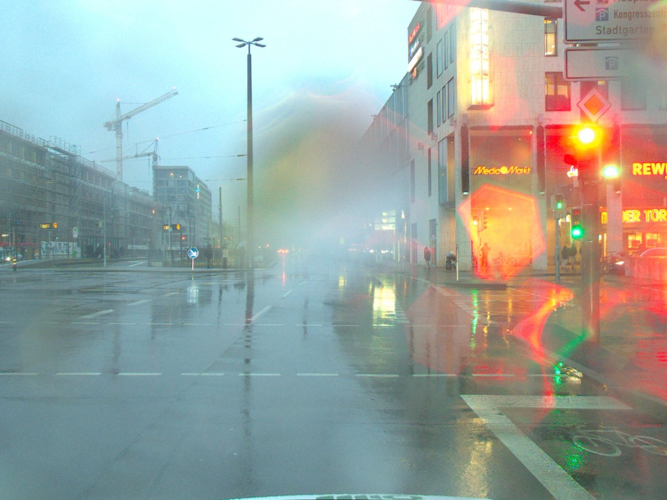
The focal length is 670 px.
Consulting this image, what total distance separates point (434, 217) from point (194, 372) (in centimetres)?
4601

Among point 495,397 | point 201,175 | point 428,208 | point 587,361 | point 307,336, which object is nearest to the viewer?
point 495,397

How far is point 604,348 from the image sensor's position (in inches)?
403

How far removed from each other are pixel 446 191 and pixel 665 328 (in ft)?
147

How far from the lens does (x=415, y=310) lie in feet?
185

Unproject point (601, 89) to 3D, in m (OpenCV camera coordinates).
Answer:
(4.25, -2.42, 10.64)

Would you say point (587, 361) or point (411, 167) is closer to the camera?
point (587, 361)

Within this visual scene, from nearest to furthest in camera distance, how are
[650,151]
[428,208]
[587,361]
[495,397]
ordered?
[495,397] < [587,361] < [650,151] < [428,208]

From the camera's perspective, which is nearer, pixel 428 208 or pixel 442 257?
pixel 442 257

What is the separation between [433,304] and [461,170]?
14.8 m

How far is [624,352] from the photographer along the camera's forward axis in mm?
10160

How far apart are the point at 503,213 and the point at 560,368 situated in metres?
44.1

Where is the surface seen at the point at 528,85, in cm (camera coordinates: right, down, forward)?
(315, -253, 1086)

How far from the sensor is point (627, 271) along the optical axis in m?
27.5

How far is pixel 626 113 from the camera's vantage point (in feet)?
149

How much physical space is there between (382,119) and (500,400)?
50.9 metres

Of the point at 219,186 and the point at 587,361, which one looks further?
the point at 219,186

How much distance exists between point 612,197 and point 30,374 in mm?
43963

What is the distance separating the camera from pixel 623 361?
889cm

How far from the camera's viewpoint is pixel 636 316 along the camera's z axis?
557 inches

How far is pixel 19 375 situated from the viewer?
7.63 m

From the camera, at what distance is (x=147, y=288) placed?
38.5 m

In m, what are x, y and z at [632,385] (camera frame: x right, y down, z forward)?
(3.29, 1.42, 7.41)
